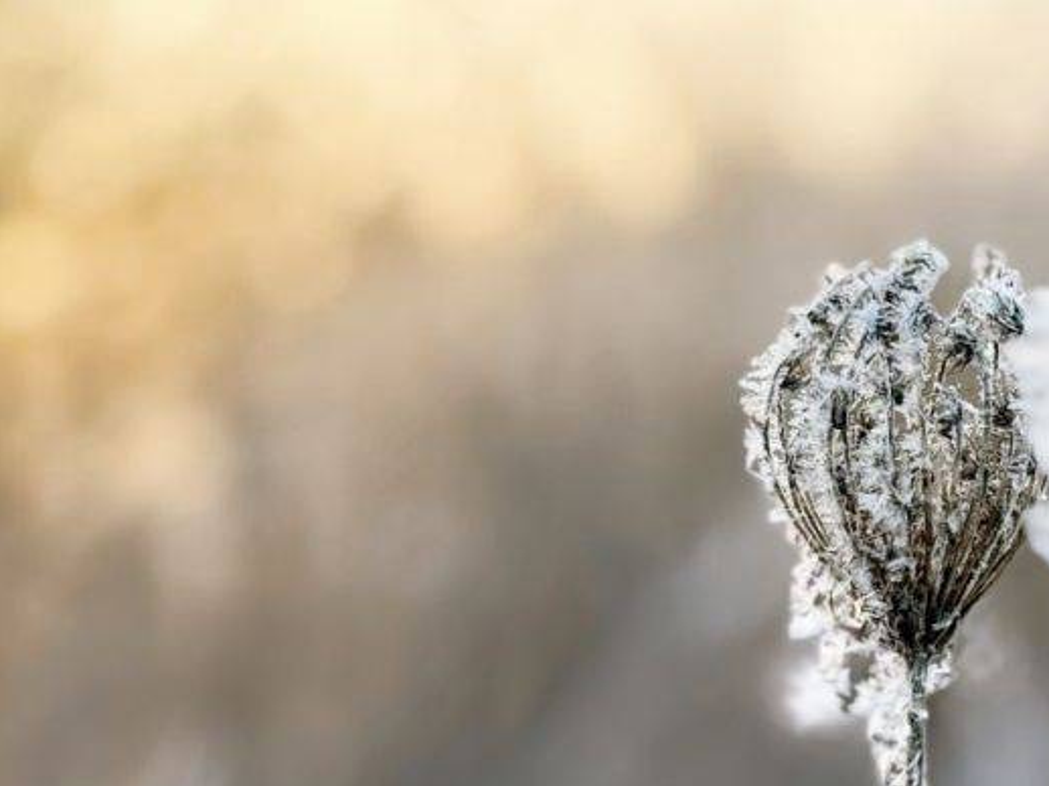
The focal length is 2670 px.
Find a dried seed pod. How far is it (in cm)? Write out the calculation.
Position in the image: (898, 446)
Opposite edges: (894, 256), (902, 657)
Span in pixels = √((902 - 894)² + (657 - 256)²) = 401 px
True span ≈ 4.0 cm
Depth = focal length × true span / span in pixels = 2670 × 4.0 / 401 = 26.6 cm
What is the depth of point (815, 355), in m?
0.271
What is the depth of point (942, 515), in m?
0.260
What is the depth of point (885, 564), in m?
0.260
